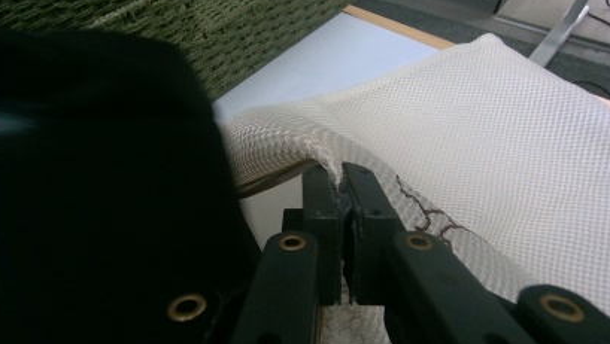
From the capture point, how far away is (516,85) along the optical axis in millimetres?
302

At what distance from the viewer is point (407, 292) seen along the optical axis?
63mm

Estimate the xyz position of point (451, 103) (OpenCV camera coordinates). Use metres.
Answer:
(0.138, -0.065, 0.304)

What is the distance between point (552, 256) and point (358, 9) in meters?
0.348

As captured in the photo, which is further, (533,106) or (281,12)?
(281,12)

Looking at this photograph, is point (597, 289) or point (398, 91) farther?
point (398, 91)

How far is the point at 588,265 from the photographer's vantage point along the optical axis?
0.217 metres

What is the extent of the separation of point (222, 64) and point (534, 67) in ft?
0.998

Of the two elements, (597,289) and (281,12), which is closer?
(597,289)

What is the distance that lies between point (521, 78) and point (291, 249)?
0.331m

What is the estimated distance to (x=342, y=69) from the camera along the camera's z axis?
1.175ft

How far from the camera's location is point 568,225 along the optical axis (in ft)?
0.766

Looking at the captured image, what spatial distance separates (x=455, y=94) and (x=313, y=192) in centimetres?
26.9

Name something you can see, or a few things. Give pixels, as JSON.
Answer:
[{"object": "white mesh bag", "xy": [516, 128]}]

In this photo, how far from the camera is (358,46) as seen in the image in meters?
0.377

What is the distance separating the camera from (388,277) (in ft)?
0.241

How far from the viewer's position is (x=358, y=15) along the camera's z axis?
1.347 ft

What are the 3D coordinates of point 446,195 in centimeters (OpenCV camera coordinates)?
(11.3, 1.9, 25.6)
